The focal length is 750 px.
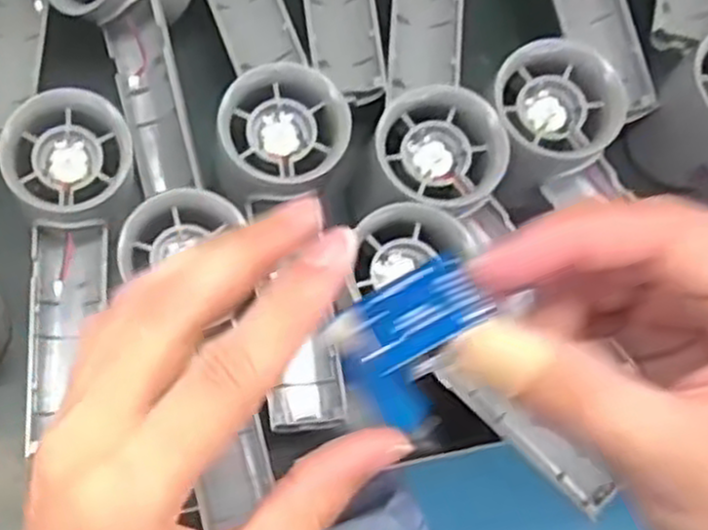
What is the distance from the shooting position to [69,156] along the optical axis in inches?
12.98

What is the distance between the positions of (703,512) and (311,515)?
94 millimetres

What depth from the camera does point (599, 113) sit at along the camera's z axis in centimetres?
39.1

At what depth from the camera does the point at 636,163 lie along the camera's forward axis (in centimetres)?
44.6

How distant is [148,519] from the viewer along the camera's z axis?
0.163 metres

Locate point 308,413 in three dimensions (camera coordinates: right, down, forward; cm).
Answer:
(-2.1, 6.7, 33.4)

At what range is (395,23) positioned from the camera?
0.408 metres

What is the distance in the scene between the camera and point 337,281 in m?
0.184

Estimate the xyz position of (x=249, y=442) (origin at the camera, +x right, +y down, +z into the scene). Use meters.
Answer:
(-0.046, 0.078, 0.320)

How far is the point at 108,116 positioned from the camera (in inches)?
12.96

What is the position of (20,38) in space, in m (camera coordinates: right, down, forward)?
(-0.165, -0.112, 0.366)

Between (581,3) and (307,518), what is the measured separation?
32.7 centimetres

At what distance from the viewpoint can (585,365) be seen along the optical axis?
0.196 m

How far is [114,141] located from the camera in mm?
334
